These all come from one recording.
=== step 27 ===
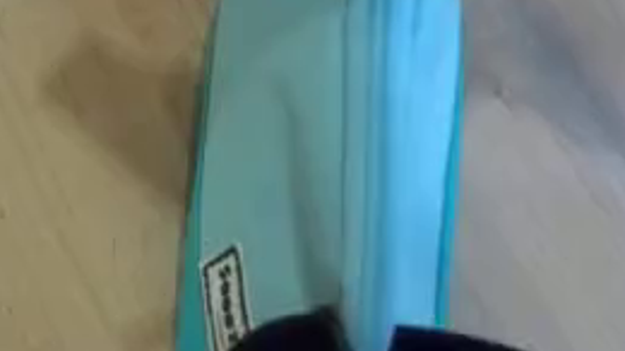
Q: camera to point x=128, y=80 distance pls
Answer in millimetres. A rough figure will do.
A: 326
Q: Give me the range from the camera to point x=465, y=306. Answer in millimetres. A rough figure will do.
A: 303
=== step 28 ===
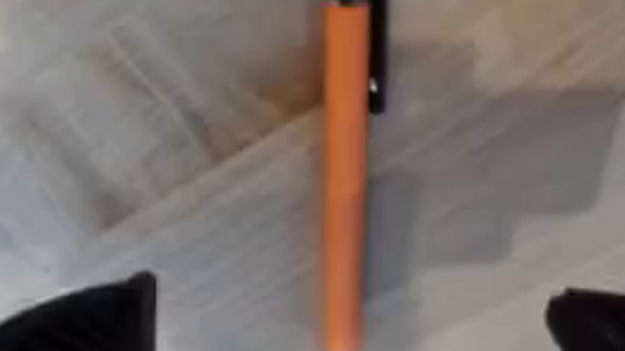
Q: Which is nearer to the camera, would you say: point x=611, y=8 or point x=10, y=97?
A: point x=10, y=97
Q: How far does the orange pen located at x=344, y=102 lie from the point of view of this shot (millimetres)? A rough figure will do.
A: 225
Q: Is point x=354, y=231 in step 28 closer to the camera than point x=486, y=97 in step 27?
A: Yes
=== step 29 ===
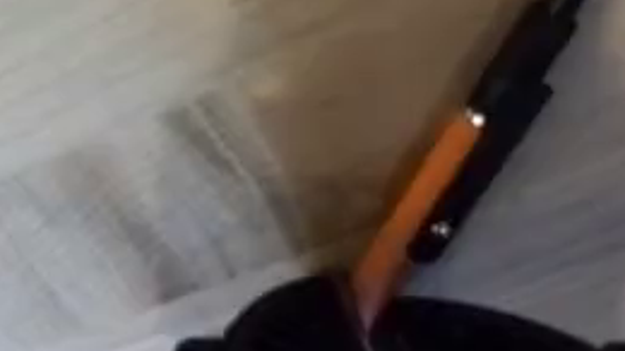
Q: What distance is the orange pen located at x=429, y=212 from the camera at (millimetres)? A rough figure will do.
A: 203
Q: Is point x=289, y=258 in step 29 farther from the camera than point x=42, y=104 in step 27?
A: No
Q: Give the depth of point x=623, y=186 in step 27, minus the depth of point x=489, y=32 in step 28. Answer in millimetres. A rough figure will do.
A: 97
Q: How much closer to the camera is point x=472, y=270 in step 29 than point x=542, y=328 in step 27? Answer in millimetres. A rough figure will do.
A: 92
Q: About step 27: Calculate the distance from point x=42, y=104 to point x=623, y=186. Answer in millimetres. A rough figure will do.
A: 211
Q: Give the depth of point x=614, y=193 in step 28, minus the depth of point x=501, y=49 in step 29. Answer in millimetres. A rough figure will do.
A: 93
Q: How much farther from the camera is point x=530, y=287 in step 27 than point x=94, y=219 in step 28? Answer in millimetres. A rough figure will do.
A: 79
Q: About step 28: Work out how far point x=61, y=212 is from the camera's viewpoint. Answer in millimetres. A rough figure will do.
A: 228
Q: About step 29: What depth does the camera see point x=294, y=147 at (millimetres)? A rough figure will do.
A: 191
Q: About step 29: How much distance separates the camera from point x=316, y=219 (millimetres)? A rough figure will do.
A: 200
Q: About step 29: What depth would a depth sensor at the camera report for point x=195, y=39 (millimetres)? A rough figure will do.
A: 177
